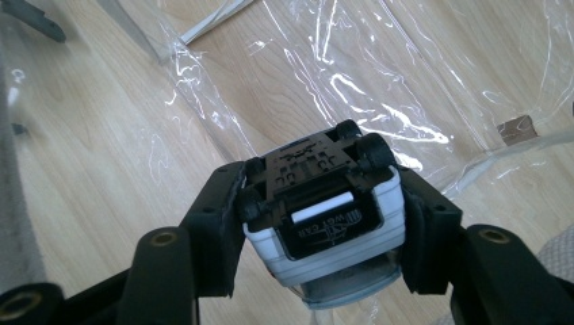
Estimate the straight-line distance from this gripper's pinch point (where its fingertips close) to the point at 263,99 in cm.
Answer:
15.8

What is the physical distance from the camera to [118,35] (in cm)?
25.4

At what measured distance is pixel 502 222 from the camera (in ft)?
0.841

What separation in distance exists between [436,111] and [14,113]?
1.193ft

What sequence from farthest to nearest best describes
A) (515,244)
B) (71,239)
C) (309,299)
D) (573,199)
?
(573,199), (71,239), (309,299), (515,244)

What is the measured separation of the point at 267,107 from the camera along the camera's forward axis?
25.5 centimetres

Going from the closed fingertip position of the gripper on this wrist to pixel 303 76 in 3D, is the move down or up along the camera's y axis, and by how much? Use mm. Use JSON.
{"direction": "up", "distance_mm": 82}

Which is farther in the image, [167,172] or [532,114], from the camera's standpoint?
[532,114]

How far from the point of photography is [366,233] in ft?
0.237

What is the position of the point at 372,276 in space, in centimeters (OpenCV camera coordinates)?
(2.4, 3.1, 8.0)

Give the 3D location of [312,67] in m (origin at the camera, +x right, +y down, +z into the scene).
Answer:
(0.023, -0.084, 0.260)

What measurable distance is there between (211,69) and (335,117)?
0.377 feet

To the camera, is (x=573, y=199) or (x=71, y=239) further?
(x=573, y=199)

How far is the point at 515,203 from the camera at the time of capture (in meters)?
0.259

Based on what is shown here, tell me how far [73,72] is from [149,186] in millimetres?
119

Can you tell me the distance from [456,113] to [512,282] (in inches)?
9.83

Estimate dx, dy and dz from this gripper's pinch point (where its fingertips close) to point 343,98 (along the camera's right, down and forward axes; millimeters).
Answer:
(41, -63, 147)

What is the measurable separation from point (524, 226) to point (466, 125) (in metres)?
0.102

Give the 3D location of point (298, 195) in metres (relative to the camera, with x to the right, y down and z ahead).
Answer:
(0.003, 0.008, 0.074)

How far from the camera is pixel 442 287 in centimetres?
7.4

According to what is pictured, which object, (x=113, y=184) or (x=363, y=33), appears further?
(x=363, y=33)

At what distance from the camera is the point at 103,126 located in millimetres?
248

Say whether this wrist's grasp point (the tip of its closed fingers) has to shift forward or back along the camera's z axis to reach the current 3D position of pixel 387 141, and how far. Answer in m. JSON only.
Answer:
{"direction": "forward", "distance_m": 0.146}

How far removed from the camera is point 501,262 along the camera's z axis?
2.23 inches

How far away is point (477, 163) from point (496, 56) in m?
0.103

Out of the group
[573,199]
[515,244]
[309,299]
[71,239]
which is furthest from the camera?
[573,199]

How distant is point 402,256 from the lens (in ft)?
0.266
